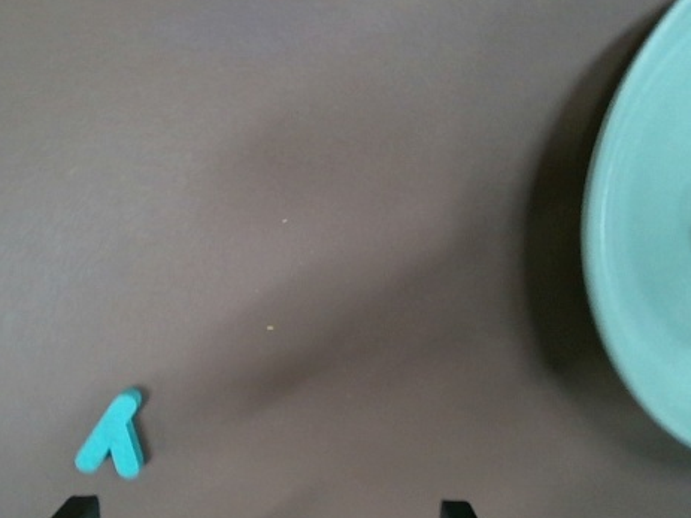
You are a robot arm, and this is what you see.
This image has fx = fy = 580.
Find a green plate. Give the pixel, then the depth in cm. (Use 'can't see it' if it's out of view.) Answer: 666,317, 21.9 cm
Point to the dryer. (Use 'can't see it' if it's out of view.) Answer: can't see it
